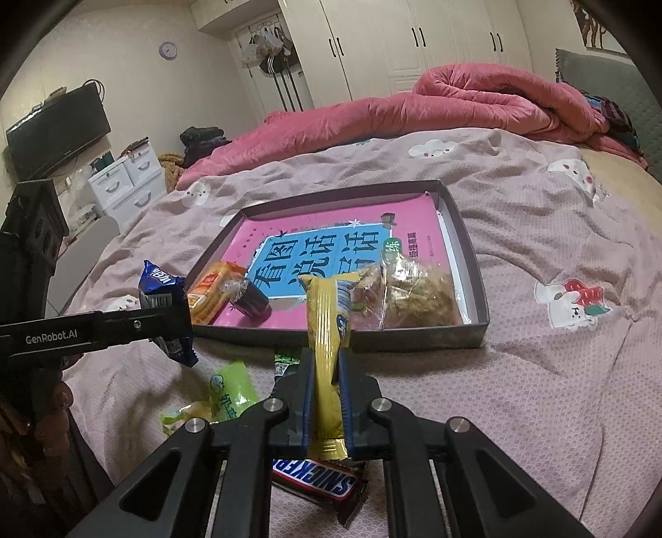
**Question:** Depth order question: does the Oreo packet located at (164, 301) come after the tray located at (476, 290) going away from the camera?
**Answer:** Nope.

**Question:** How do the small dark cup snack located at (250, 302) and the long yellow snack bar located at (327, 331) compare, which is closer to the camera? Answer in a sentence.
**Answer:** The closer one is the long yellow snack bar.

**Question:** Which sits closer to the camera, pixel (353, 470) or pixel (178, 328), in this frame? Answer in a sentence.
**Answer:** I'd say pixel (353, 470).

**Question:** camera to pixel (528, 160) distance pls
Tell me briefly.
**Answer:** Roughly 30 cm.

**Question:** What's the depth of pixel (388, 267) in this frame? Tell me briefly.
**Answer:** Somewhere near 17 cm.

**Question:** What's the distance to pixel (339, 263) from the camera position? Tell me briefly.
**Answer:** 26 cm, roughly.

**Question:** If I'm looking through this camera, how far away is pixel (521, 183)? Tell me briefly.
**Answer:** Looks like 26 cm.

